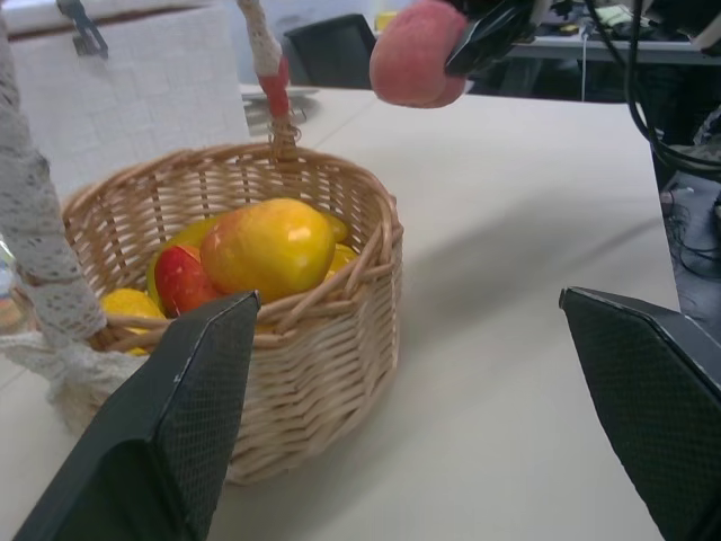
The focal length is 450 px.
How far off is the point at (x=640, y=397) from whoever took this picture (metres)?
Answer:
0.074 metres
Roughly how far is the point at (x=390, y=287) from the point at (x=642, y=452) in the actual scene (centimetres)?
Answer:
15.6 centimetres
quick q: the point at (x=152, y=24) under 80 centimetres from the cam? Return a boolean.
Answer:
true
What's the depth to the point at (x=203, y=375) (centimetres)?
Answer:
6.9 centimetres
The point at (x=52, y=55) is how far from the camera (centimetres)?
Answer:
41.2 centimetres
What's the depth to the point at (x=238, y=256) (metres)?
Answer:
0.231 metres
